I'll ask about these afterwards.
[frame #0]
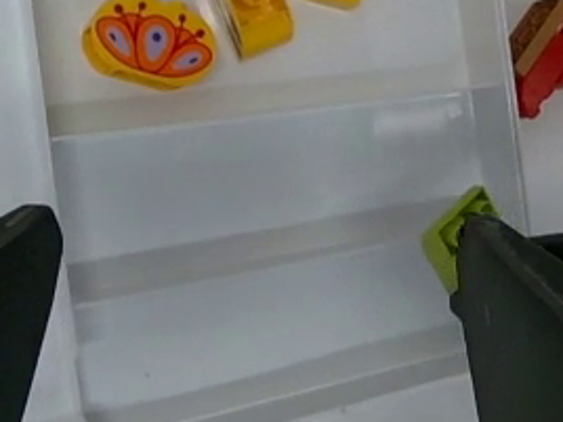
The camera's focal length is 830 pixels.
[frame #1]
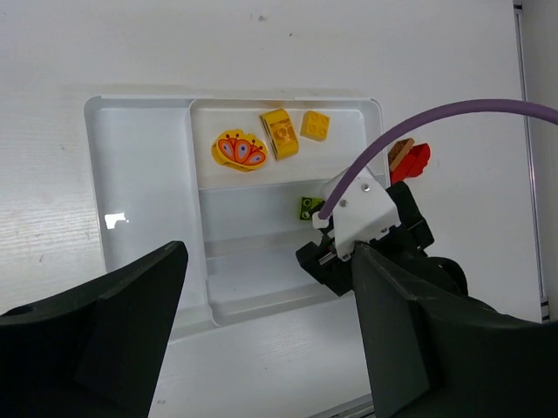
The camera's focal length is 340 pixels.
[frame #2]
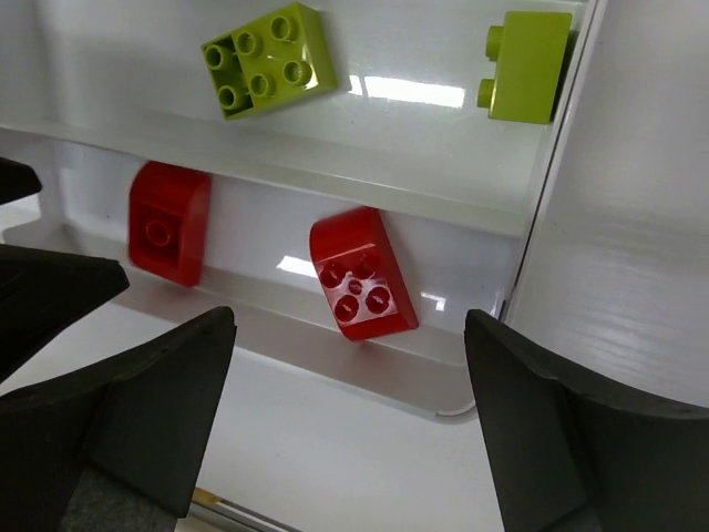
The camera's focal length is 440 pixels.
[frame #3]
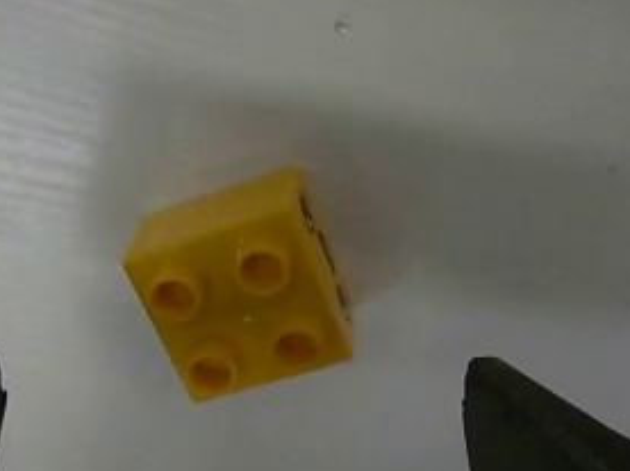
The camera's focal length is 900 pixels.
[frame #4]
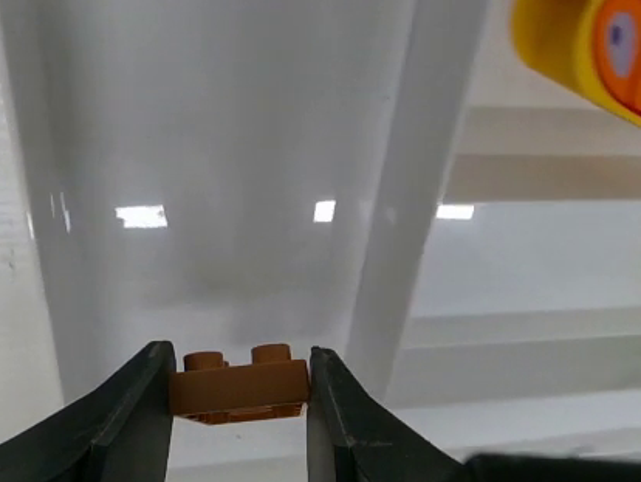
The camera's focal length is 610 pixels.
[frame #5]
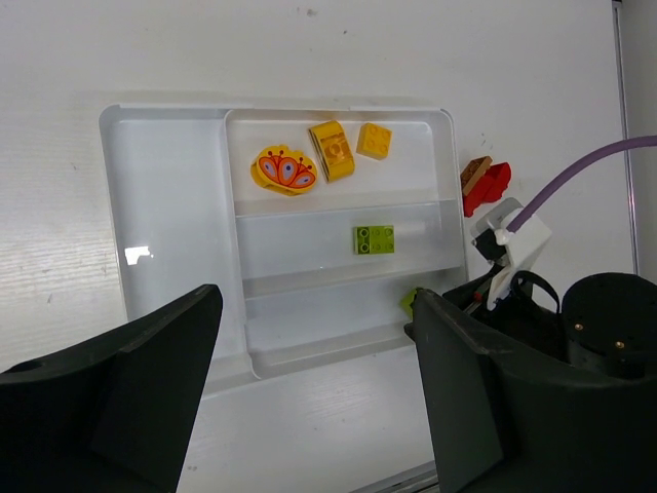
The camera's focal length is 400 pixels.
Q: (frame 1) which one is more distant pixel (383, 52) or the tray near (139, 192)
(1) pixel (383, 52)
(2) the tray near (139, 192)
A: (1)
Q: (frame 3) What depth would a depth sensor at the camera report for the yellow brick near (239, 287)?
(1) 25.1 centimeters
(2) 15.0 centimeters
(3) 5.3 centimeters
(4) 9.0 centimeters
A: (2)
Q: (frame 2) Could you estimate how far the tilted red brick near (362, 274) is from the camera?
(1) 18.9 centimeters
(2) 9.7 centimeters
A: (1)
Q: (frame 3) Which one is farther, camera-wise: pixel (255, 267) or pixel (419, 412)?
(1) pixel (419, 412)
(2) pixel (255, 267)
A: (1)
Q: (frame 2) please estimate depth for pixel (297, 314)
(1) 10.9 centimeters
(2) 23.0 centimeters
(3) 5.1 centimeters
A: (2)
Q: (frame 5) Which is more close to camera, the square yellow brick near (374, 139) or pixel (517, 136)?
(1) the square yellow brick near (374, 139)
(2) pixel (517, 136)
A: (1)
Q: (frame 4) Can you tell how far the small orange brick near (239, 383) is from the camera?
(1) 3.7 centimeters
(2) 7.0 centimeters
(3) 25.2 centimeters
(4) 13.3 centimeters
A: (4)
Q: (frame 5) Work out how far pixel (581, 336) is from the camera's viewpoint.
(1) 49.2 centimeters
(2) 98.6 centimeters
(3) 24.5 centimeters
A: (3)
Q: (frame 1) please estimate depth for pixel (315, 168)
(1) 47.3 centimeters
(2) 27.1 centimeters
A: (1)
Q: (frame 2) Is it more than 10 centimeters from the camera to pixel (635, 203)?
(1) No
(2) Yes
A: (2)
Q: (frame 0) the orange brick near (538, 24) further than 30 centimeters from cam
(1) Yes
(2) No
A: (1)
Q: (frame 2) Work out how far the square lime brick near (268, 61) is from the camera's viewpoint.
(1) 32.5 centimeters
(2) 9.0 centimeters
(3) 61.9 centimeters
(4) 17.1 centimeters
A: (4)
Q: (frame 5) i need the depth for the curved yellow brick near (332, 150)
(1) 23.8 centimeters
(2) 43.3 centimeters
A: (2)
